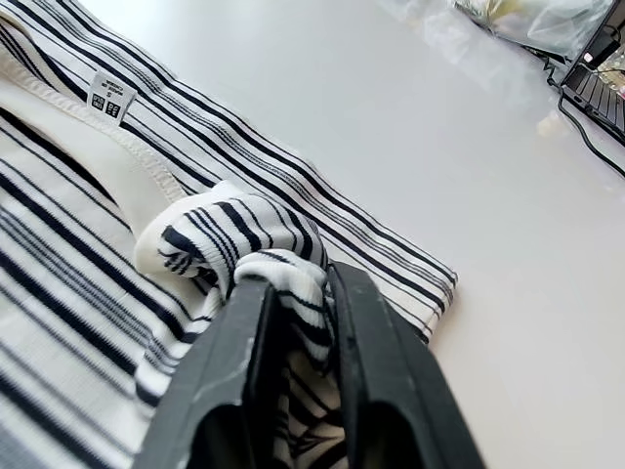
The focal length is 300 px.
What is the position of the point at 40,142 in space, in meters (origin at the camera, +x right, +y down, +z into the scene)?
(-0.109, -0.044, 0.118)

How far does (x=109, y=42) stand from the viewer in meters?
0.169

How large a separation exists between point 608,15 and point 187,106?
0.667m

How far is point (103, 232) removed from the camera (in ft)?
0.352

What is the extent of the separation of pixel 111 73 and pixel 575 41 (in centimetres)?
70.6

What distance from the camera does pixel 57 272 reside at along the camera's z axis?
9.7cm

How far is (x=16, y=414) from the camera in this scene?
0.079 meters

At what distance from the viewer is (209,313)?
0.100 metres

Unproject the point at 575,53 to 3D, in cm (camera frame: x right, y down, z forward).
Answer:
(45.2, -34.0, 49.5)

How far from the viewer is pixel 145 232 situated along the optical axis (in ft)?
0.340

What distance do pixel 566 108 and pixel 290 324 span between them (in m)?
0.673

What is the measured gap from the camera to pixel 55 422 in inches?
3.18

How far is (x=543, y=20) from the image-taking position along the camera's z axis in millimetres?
512

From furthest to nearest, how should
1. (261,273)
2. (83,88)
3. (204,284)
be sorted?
(83,88)
(204,284)
(261,273)

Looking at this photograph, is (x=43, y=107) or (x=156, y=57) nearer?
(x=43, y=107)

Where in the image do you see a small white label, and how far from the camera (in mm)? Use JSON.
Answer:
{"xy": [106, 99], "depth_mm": 146}

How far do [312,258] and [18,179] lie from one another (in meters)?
0.111

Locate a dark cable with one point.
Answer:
(586,140)

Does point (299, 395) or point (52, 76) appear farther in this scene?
point (52, 76)
